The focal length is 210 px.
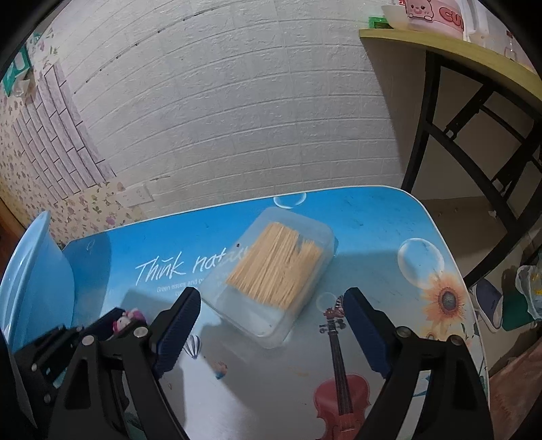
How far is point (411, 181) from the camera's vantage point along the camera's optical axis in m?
0.56

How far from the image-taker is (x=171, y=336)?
0.07 metres

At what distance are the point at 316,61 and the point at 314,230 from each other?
1.633 feet

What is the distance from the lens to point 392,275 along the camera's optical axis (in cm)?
14.1

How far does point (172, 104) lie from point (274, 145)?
339 millimetres

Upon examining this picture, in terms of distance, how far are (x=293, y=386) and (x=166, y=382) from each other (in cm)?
9.5

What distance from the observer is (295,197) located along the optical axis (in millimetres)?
213

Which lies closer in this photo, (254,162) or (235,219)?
(235,219)

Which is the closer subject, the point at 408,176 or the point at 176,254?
the point at 176,254

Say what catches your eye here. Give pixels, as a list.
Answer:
- basin [31,271]

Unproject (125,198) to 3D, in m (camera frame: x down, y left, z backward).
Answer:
(-0.146, 0.636, -0.729)

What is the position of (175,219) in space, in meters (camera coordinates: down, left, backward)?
(-0.015, 0.112, -0.223)

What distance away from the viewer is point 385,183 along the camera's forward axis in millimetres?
707

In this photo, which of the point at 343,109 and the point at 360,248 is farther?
the point at 343,109

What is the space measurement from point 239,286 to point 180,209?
0.75m

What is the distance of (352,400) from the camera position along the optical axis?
9.0 cm

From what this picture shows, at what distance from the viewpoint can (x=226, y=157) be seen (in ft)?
2.05

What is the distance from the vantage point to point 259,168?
26.21 inches
